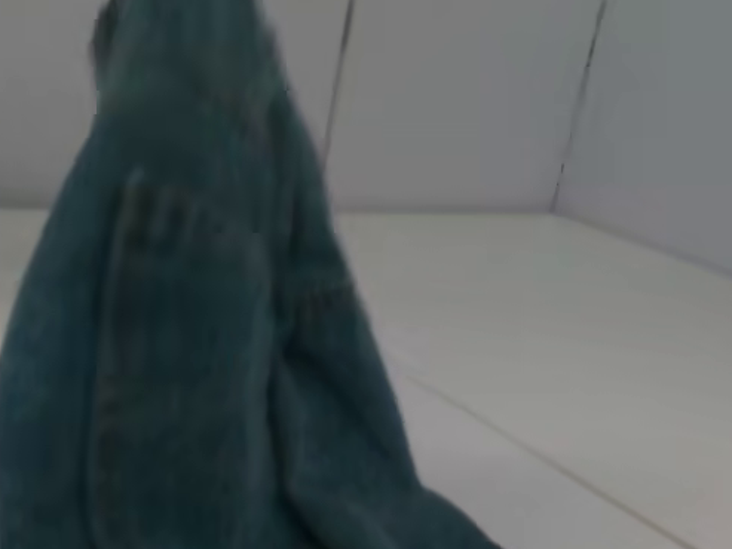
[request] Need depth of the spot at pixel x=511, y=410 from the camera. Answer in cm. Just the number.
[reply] 52.1
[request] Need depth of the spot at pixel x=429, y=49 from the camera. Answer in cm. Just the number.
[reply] 87.9
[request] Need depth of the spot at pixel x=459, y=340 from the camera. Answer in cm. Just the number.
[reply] 62.5
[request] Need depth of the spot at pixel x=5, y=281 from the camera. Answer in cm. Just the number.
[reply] 57.1
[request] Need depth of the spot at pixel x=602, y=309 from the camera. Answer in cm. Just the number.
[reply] 77.1
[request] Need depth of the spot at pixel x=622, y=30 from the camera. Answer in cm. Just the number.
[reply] 101.4
